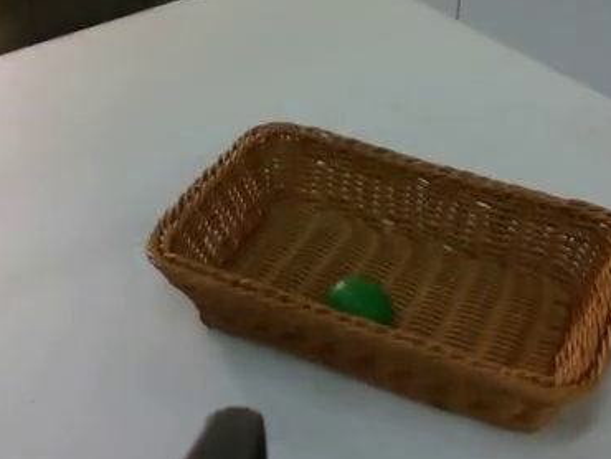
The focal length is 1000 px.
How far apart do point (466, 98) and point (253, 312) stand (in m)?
0.386

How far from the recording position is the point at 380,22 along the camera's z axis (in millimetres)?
1040

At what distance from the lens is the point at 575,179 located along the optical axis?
82.2 centimetres

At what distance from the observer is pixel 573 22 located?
0.910 meters

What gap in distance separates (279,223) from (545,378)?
10.40 inches

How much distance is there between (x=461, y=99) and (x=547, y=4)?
4.72 inches

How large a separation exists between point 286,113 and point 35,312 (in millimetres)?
310

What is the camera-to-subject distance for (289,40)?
100.7 cm

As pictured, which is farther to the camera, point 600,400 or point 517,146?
point 517,146

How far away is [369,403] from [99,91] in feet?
1.449

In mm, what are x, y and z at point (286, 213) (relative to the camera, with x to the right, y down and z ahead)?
(-14, -12, 765)

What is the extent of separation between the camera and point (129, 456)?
0.599m

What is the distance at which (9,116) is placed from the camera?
892 mm

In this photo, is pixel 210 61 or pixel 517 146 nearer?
pixel 517 146

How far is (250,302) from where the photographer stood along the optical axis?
61.5 centimetres

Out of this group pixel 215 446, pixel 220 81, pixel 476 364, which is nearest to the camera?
pixel 215 446

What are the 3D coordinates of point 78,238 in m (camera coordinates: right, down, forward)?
(-0.171, 0.007, 0.758)

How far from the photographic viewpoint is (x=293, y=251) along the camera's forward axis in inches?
28.80

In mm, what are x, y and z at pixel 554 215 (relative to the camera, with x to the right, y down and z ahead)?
(170, -10, 689)

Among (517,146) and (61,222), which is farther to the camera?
(517,146)

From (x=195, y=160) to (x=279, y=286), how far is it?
0.183 meters

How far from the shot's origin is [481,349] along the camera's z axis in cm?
65.5

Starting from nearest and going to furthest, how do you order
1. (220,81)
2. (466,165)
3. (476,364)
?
(476,364) → (466,165) → (220,81)
